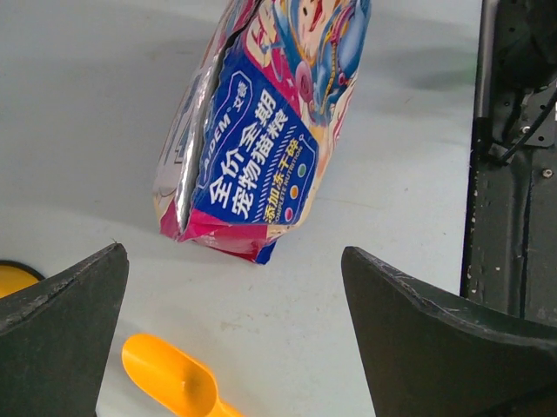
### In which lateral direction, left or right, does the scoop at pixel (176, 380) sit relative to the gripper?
left

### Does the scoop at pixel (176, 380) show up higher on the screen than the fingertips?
no

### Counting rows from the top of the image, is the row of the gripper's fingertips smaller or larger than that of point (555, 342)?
smaller

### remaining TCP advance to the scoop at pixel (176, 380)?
approx. 4.0 cm

